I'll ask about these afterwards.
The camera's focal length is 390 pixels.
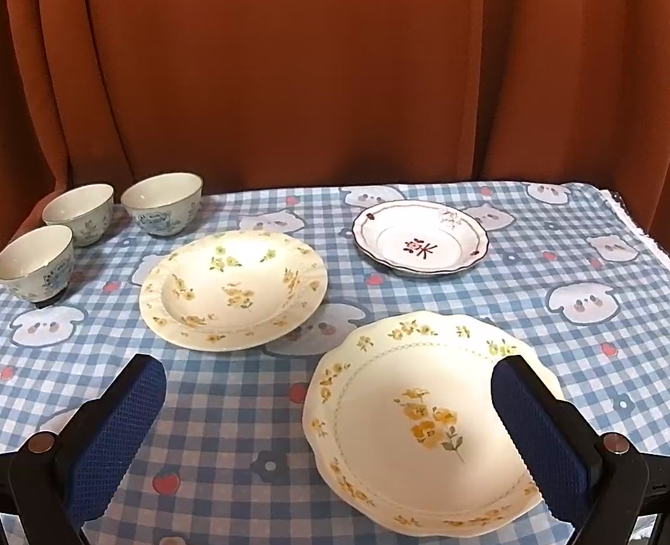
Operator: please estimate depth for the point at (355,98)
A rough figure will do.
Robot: approx. 23 in
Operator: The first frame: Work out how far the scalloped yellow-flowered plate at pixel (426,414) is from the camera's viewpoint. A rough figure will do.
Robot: approx. 12 in
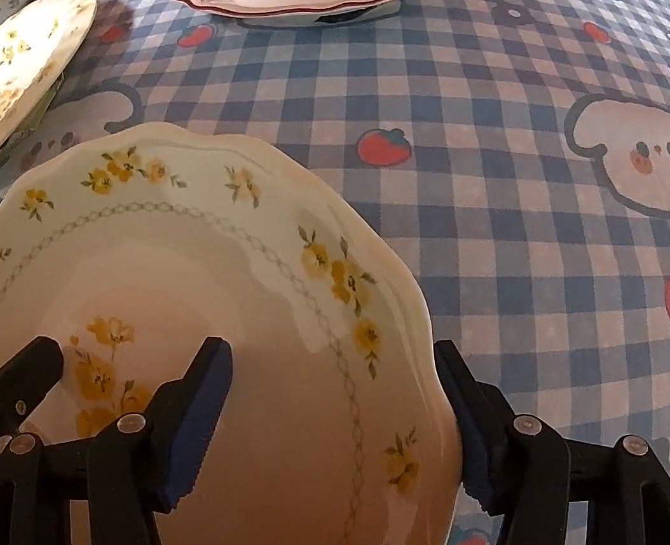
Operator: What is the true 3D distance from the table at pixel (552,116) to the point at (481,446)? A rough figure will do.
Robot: approx. 6 in
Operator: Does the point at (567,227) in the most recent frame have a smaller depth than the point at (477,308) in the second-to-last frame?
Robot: yes
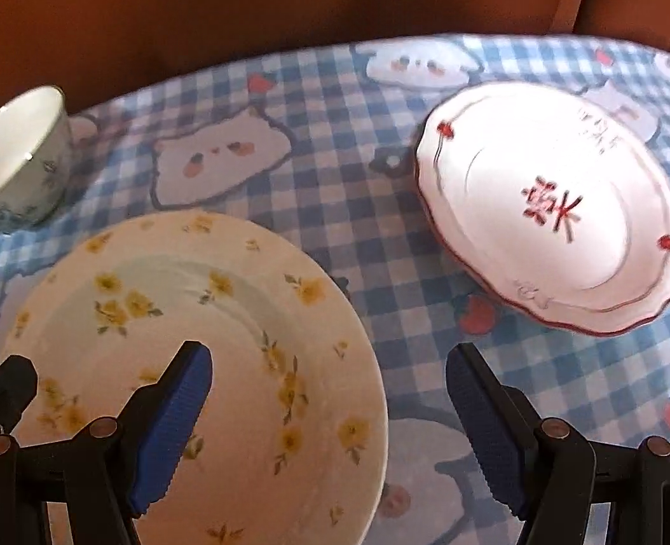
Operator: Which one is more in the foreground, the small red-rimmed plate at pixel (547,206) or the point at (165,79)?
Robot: the small red-rimmed plate at pixel (547,206)
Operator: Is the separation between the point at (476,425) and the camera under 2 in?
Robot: no
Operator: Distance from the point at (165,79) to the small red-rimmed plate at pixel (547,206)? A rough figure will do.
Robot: approx. 13 in
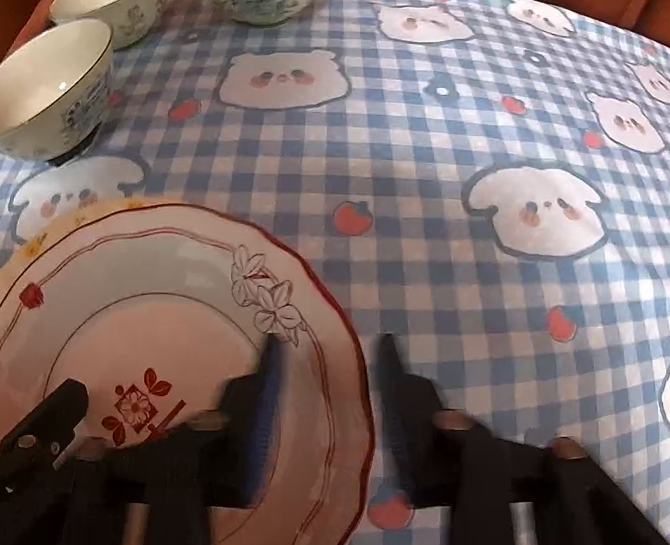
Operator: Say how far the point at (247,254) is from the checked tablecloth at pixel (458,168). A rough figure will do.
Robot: approx. 7 in
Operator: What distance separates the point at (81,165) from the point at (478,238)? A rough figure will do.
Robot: approx. 11 in
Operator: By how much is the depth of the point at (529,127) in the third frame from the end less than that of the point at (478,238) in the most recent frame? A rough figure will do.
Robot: 3 in
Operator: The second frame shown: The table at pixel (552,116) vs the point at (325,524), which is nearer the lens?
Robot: the point at (325,524)
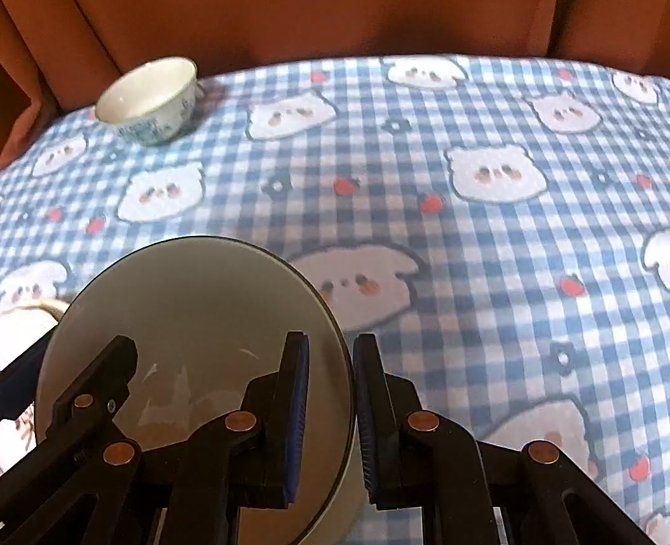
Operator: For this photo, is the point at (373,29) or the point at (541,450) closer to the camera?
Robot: the point at (541,450)
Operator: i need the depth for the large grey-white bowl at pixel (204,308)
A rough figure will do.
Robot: approx. 6 in
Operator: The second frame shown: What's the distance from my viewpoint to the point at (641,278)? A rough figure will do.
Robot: approx. 5 in
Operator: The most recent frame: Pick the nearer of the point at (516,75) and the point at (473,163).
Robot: the point at (473,163)
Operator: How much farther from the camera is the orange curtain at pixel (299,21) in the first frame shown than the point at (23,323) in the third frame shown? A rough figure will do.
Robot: 13 in
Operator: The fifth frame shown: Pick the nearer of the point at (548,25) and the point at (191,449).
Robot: the point at (191,449)
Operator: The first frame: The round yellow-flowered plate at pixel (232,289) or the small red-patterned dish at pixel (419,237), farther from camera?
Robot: the small red-patterned dish
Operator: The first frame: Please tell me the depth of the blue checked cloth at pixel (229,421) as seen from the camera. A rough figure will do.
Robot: approx. 12 in
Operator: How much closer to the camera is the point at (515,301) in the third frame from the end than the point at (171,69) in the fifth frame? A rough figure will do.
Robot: 9 in
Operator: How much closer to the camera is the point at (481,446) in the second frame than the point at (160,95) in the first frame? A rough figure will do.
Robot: 18 in
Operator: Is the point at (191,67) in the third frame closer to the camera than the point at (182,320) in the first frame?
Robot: yes
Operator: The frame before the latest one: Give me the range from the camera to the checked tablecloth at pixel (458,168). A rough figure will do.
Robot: approx. 10 in
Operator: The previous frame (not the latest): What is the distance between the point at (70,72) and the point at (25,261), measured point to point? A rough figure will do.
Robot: approx. 7 in
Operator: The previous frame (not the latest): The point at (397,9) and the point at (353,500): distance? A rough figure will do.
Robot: approx. 16 in
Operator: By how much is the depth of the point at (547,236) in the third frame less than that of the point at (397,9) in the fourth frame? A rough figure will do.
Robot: 5 in
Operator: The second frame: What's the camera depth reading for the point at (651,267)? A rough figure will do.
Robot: approx. 5 in
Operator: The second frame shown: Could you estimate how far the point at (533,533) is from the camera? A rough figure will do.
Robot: approx. 2 in
